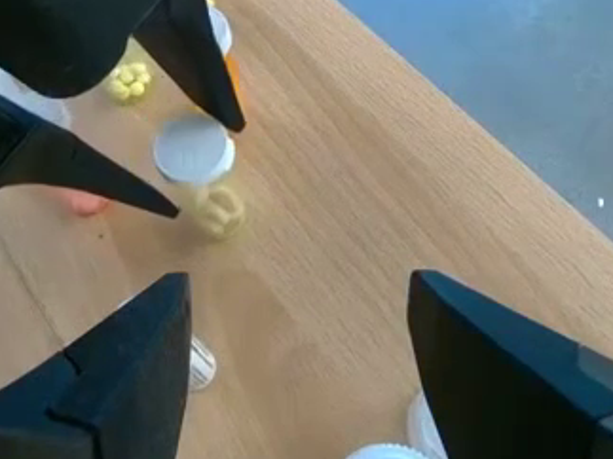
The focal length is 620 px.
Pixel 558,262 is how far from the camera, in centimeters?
24.9 centimeters

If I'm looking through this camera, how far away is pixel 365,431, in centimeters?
23.1 centimeters

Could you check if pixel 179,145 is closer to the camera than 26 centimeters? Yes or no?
yes

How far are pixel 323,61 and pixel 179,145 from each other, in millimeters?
118 millimeters

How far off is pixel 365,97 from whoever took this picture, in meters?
0.285 meters

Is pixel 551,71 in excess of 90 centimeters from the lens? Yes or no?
yes

